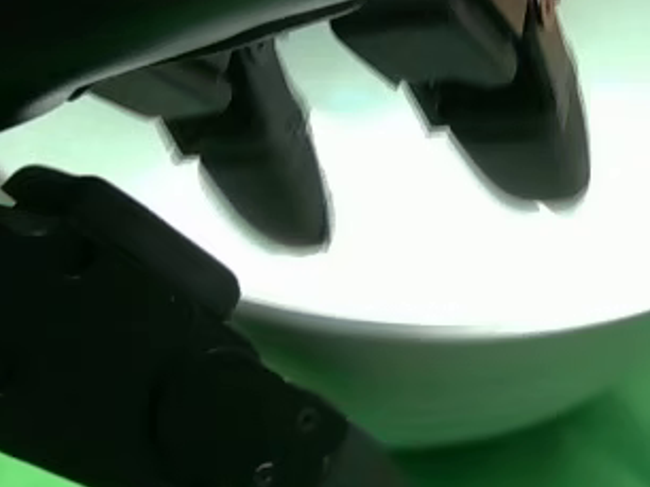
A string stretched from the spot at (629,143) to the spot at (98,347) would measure 7.7 inches.
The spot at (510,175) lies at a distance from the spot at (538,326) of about 1.8 inches.
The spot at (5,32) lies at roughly 2.8 inches from the camera.
